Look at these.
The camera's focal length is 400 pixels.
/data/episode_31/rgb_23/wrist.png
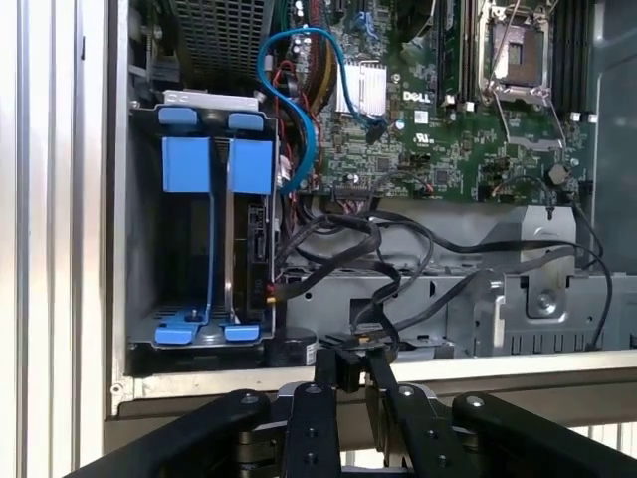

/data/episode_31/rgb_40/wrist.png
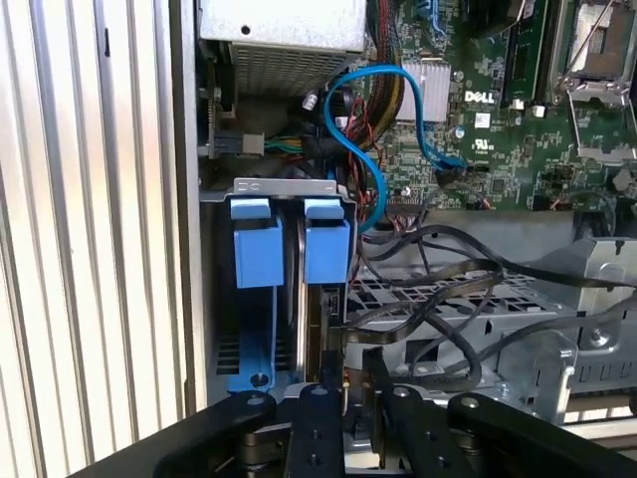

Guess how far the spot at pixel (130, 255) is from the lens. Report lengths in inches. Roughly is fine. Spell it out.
Twelve inches.
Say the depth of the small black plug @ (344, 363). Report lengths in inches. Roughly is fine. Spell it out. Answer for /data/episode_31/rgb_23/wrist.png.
Six inches.
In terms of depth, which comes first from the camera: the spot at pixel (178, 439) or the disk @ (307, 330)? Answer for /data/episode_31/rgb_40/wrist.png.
The spot at pixel (178, 439).
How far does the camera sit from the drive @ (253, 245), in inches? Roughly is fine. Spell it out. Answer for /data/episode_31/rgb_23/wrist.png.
Eight inches.
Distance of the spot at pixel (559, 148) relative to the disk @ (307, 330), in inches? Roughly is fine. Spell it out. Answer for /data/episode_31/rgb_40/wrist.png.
Twelve inches.
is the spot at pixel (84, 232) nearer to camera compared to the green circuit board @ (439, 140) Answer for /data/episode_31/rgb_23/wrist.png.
Yes.
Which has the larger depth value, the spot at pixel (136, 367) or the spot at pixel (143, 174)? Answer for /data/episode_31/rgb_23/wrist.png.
The spot at pixel (143, 174).
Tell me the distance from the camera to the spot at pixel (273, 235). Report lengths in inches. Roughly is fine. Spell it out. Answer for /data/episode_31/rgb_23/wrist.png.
Eight inches.
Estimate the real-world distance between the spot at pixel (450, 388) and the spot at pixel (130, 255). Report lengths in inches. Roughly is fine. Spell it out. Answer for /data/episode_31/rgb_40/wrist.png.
Ten inches.
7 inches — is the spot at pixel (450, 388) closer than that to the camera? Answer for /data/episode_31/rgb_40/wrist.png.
No.
